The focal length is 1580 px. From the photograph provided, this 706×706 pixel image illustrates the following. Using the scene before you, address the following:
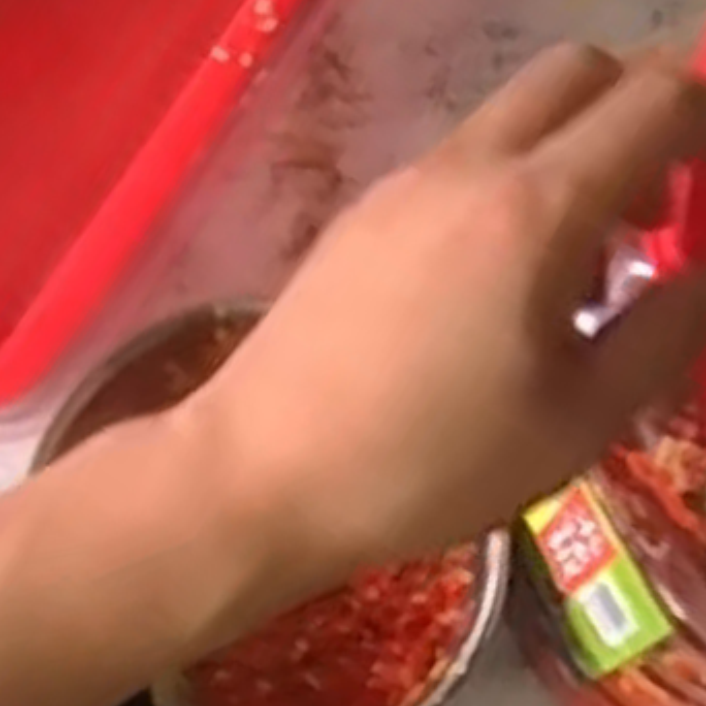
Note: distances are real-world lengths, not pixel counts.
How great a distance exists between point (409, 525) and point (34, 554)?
2.81 inches

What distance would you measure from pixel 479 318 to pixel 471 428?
2.1 cm

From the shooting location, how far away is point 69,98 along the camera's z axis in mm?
663

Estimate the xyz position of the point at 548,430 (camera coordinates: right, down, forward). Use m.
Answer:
(0.037, 0.015, 0.313)

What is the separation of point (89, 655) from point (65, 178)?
0.392 meters

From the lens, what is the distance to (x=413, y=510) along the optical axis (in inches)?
12.07

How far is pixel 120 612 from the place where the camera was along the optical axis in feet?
0.954

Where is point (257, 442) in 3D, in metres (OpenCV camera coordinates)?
(-0.018, 0.017, 0.297)

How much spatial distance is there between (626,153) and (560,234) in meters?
0.021

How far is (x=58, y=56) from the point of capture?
0.669 metres

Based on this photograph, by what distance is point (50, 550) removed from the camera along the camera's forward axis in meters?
0.294

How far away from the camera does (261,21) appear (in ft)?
1.908

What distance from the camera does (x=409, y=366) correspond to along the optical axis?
0.302 m

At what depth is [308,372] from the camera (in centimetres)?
30.0

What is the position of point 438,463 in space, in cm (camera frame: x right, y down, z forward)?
(1.6, 2.1, 30.5)

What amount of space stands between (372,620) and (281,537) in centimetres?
30.1

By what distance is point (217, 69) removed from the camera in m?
0.571
